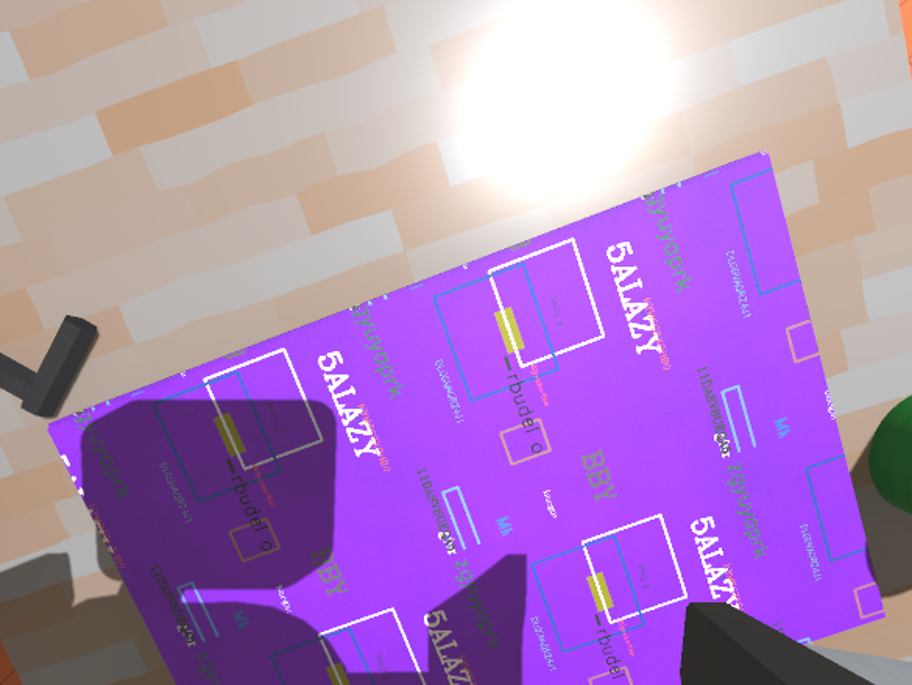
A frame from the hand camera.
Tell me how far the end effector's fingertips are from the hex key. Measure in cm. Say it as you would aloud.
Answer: eleven centimetres
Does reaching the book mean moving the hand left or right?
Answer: right
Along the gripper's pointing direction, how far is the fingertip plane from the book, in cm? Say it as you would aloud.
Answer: six centimetres
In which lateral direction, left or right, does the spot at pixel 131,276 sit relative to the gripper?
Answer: left
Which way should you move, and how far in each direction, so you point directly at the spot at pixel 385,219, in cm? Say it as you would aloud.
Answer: right one centimetre, up seven centimetres
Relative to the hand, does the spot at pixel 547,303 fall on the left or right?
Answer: right
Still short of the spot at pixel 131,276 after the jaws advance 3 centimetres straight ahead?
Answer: yes
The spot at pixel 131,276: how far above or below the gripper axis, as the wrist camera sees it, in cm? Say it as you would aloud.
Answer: up five centimetres
